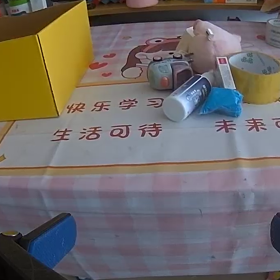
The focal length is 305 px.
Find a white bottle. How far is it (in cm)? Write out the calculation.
Position in the image: (185, 99)
Edge pixels: (181, 85), (199, 107)
Span in the image = √((199 - 181)² + (107 - 85)²) = 28 px
True span ≈ 3.4 cm
Distance = focal length · true span / span in the image = 305 · 3.4 / 28 = 37.0 cm
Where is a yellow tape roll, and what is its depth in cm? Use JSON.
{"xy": [258, 76], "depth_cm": 37.1}
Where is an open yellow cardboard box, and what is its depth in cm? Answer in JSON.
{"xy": [8, 72], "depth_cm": 34.2}
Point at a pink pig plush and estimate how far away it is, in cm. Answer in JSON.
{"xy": [211, 44], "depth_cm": 41.7}
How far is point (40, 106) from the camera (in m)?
0.38
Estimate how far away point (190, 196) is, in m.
0.28
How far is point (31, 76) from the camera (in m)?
0.35
